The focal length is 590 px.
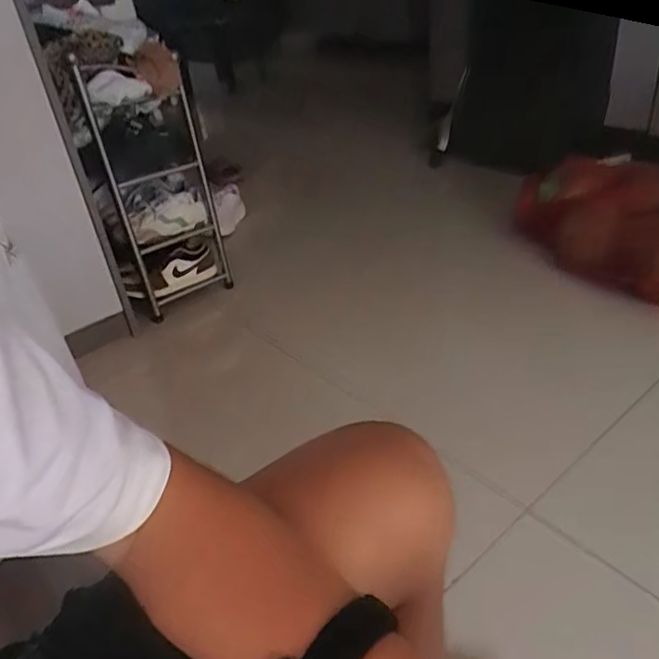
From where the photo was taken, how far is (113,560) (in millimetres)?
313

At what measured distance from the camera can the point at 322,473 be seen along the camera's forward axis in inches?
14.41

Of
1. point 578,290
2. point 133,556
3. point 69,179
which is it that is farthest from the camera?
point 578,290

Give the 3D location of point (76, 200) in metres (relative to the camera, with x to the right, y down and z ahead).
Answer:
(-0.562, -0.288, 1.307)

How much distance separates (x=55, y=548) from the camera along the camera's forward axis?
284 mm

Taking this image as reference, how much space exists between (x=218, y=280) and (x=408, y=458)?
1336mm

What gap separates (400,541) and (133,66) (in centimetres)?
131.1

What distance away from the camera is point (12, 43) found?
3.708ft

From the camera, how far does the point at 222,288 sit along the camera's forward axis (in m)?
1.684

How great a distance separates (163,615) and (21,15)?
1.205 meters

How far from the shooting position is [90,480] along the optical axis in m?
0.278

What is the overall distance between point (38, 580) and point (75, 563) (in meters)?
0.044

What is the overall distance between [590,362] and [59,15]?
1479 millimetres

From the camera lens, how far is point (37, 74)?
117.1 cm

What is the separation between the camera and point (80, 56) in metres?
1.221

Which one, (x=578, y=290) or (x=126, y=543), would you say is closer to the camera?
(x=126, y=543)

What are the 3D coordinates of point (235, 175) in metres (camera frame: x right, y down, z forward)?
(-0.375, -0.611, 2.340)

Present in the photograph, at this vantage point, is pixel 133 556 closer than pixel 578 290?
Yes

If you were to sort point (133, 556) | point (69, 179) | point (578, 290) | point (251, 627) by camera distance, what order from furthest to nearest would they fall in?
point (578, 290) > point (69, 179) > point (133, 556) > point (251, 627)

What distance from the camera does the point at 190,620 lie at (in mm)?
289

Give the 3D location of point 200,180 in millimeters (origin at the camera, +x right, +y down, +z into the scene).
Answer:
(-352, -405, 1600)

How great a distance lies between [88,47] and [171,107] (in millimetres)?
216
